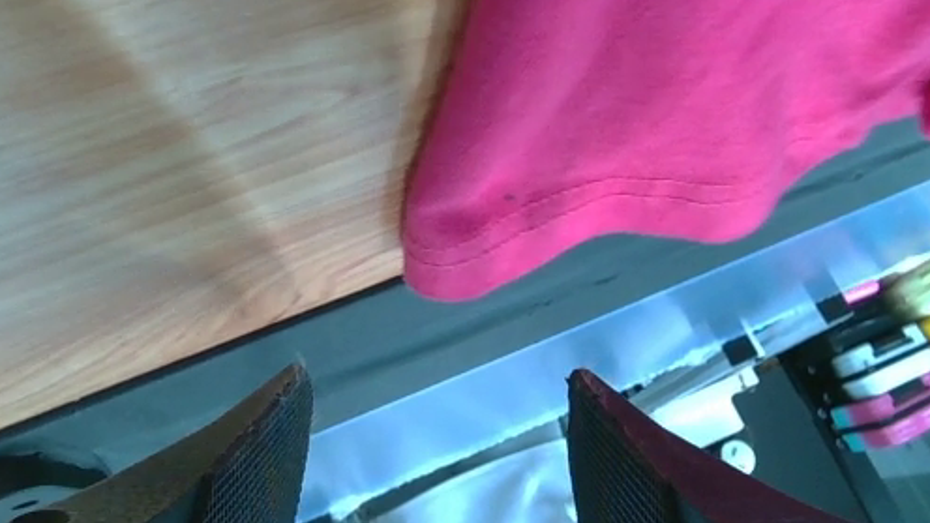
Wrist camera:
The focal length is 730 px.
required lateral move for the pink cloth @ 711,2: right
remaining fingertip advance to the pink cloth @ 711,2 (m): 0.014
